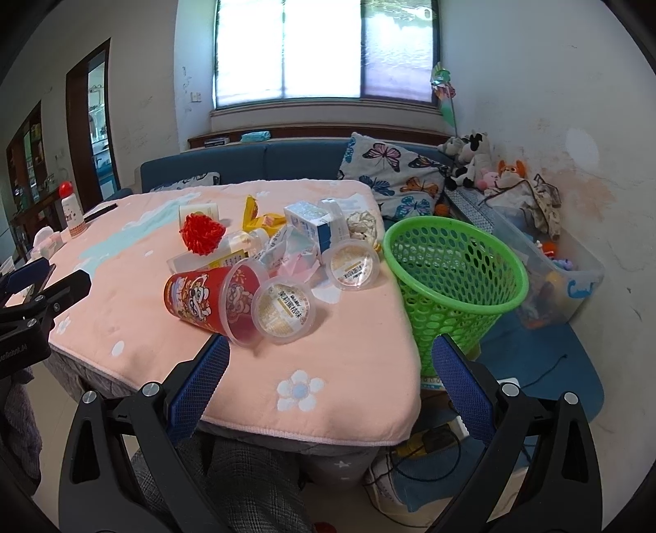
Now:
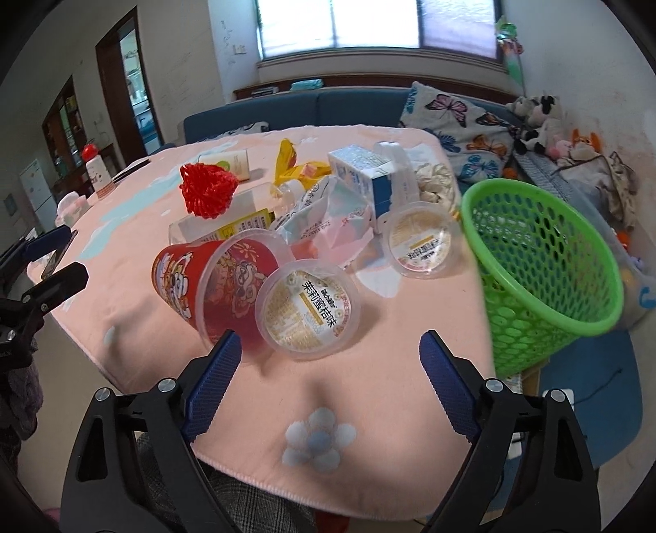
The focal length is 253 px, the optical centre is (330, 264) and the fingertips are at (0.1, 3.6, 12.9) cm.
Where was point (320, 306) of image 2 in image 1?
[290, 306]
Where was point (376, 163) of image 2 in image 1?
[319, 215]
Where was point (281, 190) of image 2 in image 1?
[251, 236]
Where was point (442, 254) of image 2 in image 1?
[367, 273]
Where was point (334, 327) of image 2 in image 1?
[300, 318]
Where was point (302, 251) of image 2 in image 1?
[273, 276]
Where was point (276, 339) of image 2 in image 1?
[264, 328]
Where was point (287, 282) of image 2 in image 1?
[269, 292]
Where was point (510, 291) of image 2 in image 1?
[421, 293]
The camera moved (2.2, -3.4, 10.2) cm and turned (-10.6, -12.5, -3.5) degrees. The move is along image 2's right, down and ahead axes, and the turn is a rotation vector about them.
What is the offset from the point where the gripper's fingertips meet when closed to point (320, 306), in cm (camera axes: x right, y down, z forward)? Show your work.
Same point in image 1: (290, 306)
Lens distortion: small
Without the rotation = (290, 306) rotated by (10.6, 12.5, 3.5) degrees = (345, 258)
Parallax in y = 258 − 306 = -48 px
Pixels from centre = 258 − 264 = -6 px
Depth = (focal length × move down − pixels from centre × move ahead) ÷ parallax = (253 × (-3.4) − (-6) × 10.2) ÷ (-48) = (-860.2 − (-61.2)) ÷ (-48) = -799 ÷ (-48) = 16.6 cm
Right of the camera = (x − centre x) × depth ÷ focal length = (320 − 330) × 16.6 ÷ 253 = -0.7 cm
Down from the camera = (y − centre y) × depth ÷ focal length = (306 − 264) × 16.6 ÷ 253 = 2.8 cm
From the fingertips = (right, down, depth) − fingertips = (-0.7, 2.8, 16.6) − (0.1, 3.6, 12.9) = (-0.8, -0.8, 3.7) cm
Between the fingers? no
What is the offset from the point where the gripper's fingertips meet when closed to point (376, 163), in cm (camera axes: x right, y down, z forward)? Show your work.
Same point in image 1: (319, 215)
Lens distortion: small
Without the rotation = (319, 215) rotated by (10.6, 12.5, 3.5) degrees = (381, 164)
Parallax in x = 381 − 376 = 5 px, too small to triangulate
Depth by eye ≈ 23.6 cm
Right of the camera ≈ 4.6 cm
Down from the camera ≈ -10.0 cm
From the fingertips = (right, down, depth) − fingertips = (4.6, -10.0, 23.6) − (0.1, 3.6, 12.9) = (4.5, -13.6, 10.7) cm
Between the fingers? no
